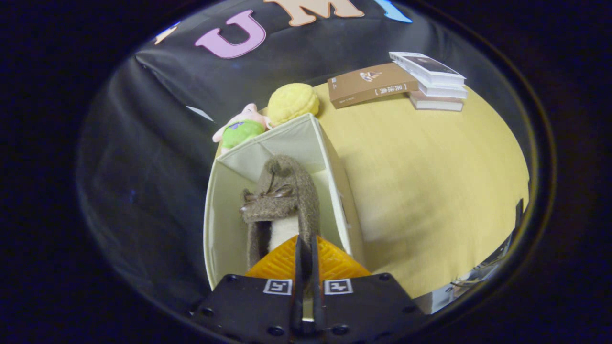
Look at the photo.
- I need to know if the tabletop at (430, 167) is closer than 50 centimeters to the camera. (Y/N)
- Y
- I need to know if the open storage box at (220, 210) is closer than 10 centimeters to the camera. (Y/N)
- N
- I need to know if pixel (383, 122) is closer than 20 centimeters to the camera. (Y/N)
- N
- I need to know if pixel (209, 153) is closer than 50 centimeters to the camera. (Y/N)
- N
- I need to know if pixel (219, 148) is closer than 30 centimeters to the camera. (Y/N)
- N
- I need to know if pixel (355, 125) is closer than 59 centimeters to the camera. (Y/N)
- Y
